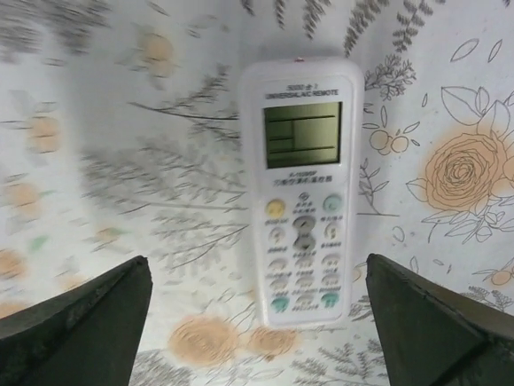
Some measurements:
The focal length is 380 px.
How far is the white remote control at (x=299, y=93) from me, looking through this camera?
around 5.8 in
Identify whether the white remote control is left or right of the gripper in the image.
right
